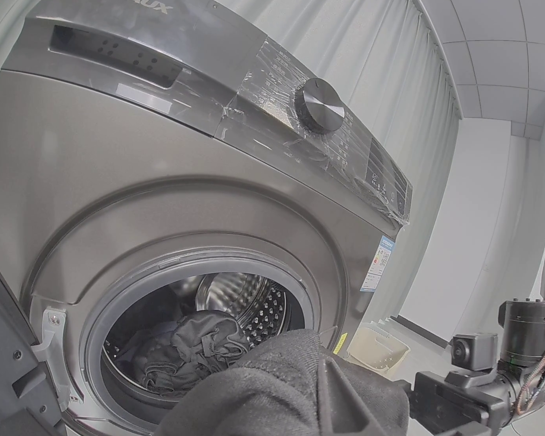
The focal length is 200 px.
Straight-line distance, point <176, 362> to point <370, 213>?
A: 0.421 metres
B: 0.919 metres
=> A: 0.421 metres
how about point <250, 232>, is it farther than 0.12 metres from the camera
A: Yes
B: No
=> A: Yes
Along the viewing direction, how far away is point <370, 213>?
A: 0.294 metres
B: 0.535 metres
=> A: 0.294 metres
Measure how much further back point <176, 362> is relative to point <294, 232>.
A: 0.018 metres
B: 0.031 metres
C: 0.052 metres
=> C: 0.052 metres
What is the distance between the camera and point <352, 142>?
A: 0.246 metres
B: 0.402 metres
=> A: 0.246 metres
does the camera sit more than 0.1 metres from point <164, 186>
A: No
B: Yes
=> B: Yes
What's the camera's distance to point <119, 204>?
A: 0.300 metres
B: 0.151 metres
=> B: 0.151 metres
